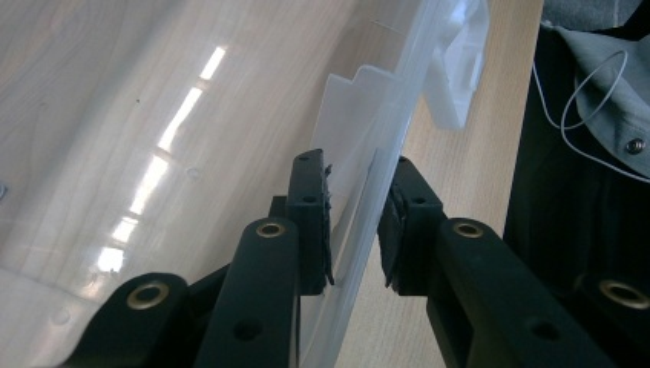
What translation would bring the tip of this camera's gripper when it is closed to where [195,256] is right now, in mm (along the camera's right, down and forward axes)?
(-67, 40, 52)

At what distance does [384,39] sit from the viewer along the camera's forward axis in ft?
0.71

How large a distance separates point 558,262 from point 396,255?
0.22 metres

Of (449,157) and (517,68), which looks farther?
(517,68)

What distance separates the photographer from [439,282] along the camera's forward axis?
0.240 feet

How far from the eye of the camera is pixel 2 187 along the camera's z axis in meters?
0.16

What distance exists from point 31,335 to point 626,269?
1.057 ft

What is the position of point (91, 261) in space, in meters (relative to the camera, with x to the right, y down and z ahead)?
(-0.108, 0.036, 0.153)

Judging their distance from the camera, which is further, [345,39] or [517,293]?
[345,39]

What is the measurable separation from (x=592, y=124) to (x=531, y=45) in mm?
90

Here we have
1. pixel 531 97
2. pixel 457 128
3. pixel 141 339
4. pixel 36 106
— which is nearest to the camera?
pixel 141 339

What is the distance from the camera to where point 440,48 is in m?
0.10

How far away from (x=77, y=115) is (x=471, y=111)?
0.739 ft

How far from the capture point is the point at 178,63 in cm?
19.0

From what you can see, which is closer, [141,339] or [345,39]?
[141,339]

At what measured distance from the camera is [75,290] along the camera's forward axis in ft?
0.49

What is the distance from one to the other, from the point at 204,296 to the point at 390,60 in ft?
0.62

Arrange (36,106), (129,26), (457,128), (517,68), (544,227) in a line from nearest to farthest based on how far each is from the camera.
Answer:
(457,128), (36,106), (129,26), (517,68), (544,227)

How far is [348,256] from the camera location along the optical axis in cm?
7.5

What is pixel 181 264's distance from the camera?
15.8cm

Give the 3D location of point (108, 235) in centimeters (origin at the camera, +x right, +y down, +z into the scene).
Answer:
(-10.3, 2.4, 15.7)

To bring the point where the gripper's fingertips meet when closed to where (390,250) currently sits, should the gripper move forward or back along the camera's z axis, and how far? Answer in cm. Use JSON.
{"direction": "back", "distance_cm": 2.6}

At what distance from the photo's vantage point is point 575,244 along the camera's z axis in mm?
230

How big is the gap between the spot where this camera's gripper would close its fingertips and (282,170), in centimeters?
7.7

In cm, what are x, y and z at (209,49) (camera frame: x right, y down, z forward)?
(-6.8, -7.9, 19.5)

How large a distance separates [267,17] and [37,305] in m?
0.19

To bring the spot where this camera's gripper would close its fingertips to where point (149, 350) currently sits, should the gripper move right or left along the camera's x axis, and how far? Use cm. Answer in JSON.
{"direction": "left", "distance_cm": 3.0}
